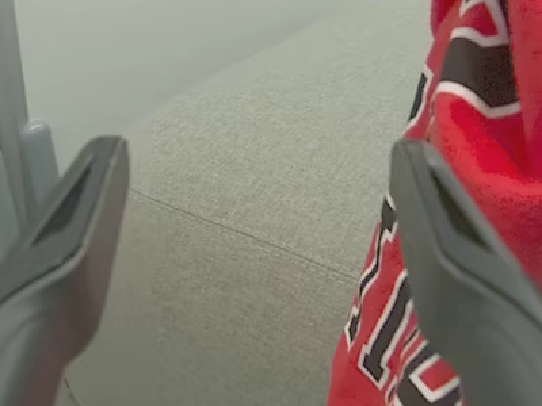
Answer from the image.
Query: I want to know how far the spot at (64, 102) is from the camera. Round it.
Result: The spot at (64, 102) sits 80 centimetres from the camera.
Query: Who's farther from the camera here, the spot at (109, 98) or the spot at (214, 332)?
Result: For the spot at (109, 98) versus the spot at (214, 332), the deeper object is the spot at (109, 98).
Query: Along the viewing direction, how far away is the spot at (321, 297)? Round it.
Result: By my estimate, the spot at (321, 297) is 41 centimetres from the camera.
